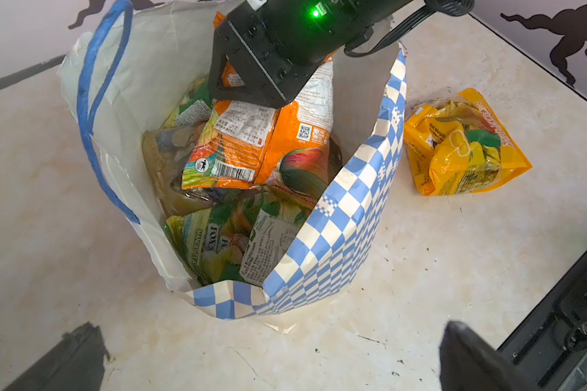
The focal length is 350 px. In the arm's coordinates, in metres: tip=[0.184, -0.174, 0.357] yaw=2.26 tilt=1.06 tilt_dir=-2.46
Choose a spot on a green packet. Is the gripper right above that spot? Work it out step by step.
Green packet: pixel (232, 240)
Where the gripper would land: (261, 386)
Offset right in the picture ≈ -0.031 m
Offset up in the picture ≈ 0.119 m
Picture right, in the arm's axes = (cos(yaw), sin(yaw)) = (cos(2.26), sin(2.26)) = (-0.636, 0.772)
Picture up, in the arm's axes = (-sin(yaw), cos(yaw)) = (-0.772, -0.636)
Move = offset right × picture right + offset up × picture up = -0.031 × (-0.636, 0.772) + 0.119 × (-0.772, -0.636) = (-0.072, -0.100) m
New position = tip + move = (0.184, -0.174) + (-0.072, -0.100) = (0.112, -0.274) m
Length of the move = √((-0.072)² + (-0.100)²) = 0.123 m
Lined up (within 0.02 m)? 0.123 ≥ 0.02, so no
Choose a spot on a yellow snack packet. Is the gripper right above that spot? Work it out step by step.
Yellow snack packet: pixel (464, 156)
Where the gripper would land: (261, 386)
Offset right in the picture ≈ 0.260 m
Offset up in the picture ≈ 0.230 m
Picture right, in the arm's axes = (cos(yaw), sin(yaw)) = (cos(2.26), sin(2.26)) = (-0.636, 0.772)
Picture up, in the arm's axes = (-sin(yaw), cos(yaw)) = (-0.772, -0.636)
Move = offset right × picture right + offset up × picture up = 0.260 × (-0.636, 0.772) + 0.230 × (-0.772, -0.636) = (-0.343, 0.054) m
New position = tip + move = (0.184, -0.174) + (-0.343, 0.054) = (-0.159, -0.120) m
Length of the move = √((-0.343)² + 0.054²) = 0.347 m
Lined up (within 0.02 m)? 0.347 ≥ 0.02, so no
